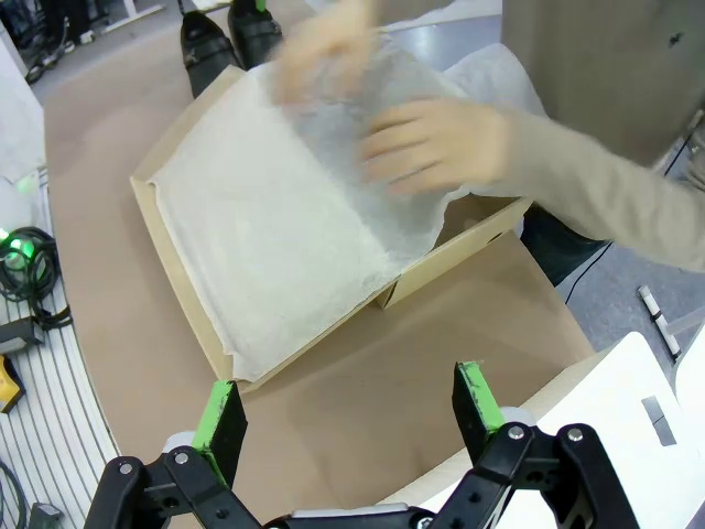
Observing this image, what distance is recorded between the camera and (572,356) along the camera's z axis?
1.436 ft

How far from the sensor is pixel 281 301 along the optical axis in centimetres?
45.6

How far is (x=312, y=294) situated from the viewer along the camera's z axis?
0.438m

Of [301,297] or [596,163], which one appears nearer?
[596,163]

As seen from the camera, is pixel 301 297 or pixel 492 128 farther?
pixel 301 297

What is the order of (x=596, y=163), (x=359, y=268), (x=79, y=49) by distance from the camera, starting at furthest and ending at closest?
1. (x=79, y=49)
2. (x=359, y=268)
3. (x=596, y=163)

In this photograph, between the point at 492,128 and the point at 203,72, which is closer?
the point at 492,128

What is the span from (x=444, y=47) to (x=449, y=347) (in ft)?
4.993

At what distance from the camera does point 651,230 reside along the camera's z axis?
0.291m

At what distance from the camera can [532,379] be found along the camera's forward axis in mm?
434

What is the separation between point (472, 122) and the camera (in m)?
0.301

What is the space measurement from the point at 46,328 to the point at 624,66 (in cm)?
104.6

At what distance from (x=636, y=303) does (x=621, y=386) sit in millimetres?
1023

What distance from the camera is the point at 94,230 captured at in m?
0.579

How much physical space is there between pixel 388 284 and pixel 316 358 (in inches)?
5.41

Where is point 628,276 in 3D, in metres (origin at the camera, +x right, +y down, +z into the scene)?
(0.961, -0.004, 1.138)

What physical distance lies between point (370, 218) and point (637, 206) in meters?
0.264

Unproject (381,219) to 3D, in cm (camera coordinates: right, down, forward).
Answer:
(3.6, -5.9, 40.9)

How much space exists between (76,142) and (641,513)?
1.103 metres

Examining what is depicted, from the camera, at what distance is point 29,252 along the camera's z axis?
2.483 feet

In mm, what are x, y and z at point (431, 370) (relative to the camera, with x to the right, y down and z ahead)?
(98, 108, 451)

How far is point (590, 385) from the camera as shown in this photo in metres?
0.296

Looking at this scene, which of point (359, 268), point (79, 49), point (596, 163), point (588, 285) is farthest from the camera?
point (79, 49)
